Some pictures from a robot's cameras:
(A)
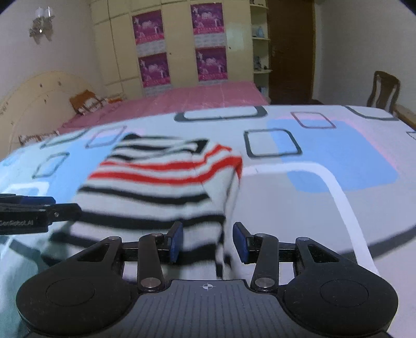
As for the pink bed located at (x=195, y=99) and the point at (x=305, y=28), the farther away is the point at (x=305, y=28).
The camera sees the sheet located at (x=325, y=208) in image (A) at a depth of 22.3 cm.
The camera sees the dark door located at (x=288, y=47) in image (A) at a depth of 228.2 cm.
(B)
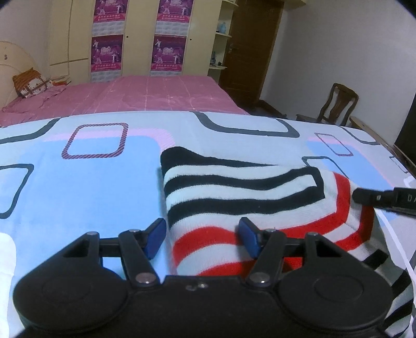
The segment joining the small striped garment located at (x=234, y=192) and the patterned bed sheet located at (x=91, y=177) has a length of 17.7 cm.
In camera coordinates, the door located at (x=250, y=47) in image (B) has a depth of 247.8 cm.
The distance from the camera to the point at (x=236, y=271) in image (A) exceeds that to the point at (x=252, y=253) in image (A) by 8.4 cm.
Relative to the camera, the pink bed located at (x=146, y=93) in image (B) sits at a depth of 116.4 cm.
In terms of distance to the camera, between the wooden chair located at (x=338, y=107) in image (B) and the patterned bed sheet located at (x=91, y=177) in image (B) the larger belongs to the wooden chair.
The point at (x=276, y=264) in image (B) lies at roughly 6.7 cm from the camera.
